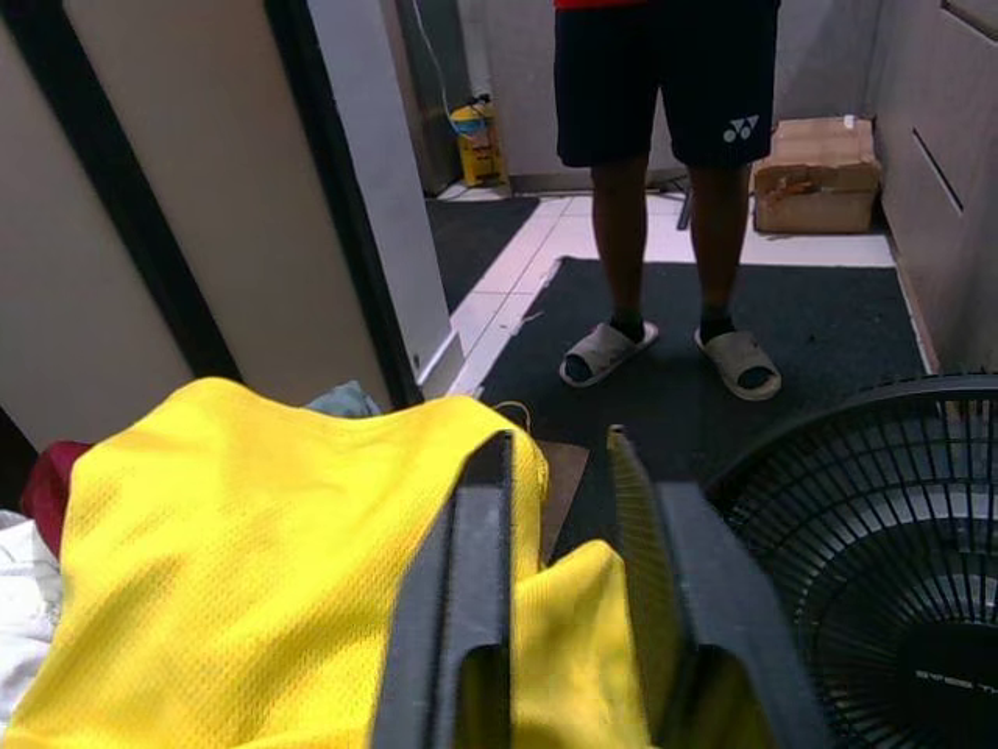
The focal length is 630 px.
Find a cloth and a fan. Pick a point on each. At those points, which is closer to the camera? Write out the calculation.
Cloth: pixel (688, 39), depth ≈ 91.2 cm
Fan: pixel (864, 506), depth ≈ 33.5 cm
Depths: 33.5 < 91.2
Closer: fan
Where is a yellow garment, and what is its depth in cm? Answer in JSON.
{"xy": [244, 534], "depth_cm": 13.6}
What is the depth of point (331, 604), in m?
0.12
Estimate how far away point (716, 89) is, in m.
0.94
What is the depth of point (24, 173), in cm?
62.6
